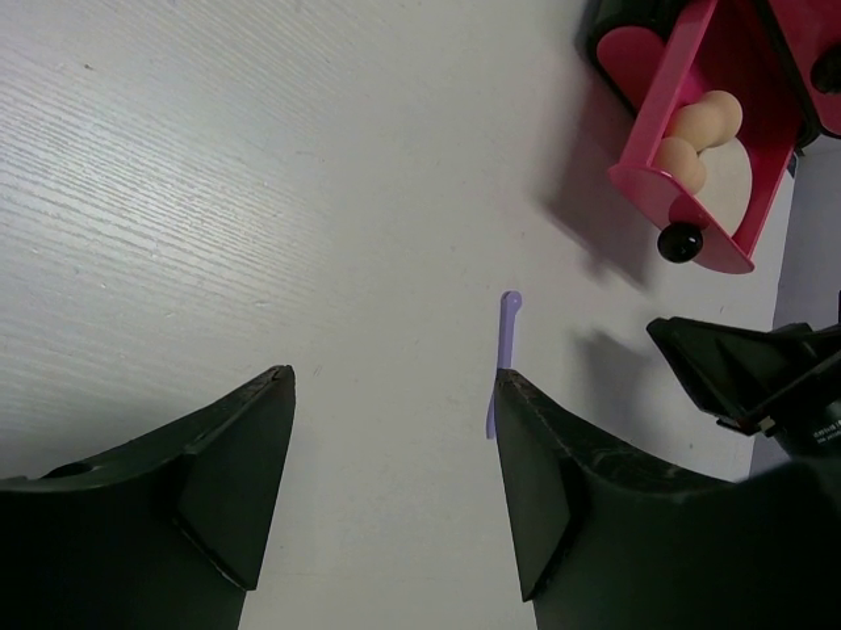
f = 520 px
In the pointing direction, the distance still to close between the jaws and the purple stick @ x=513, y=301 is 0.165 meters.
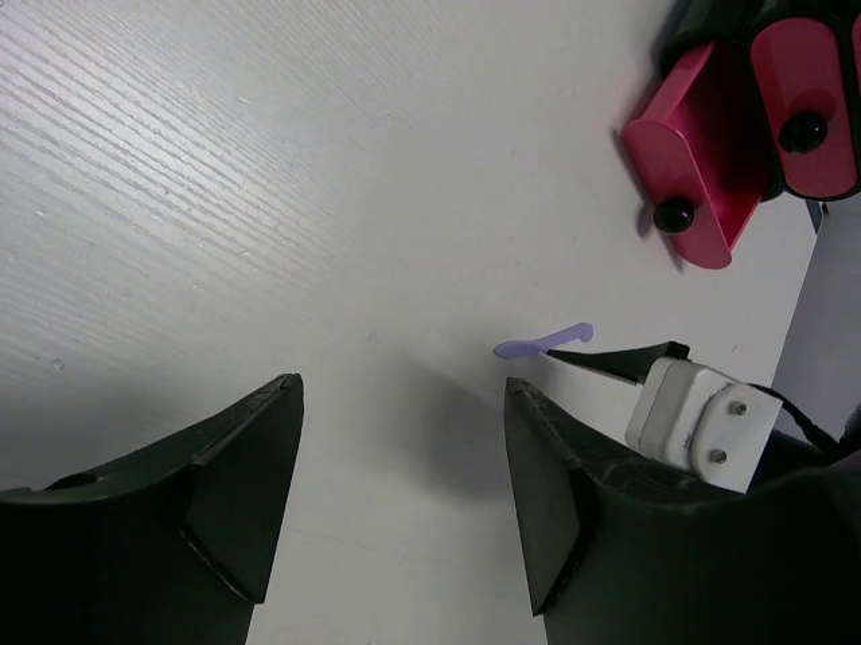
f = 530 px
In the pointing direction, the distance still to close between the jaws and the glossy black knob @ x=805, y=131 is 0.283 meters.
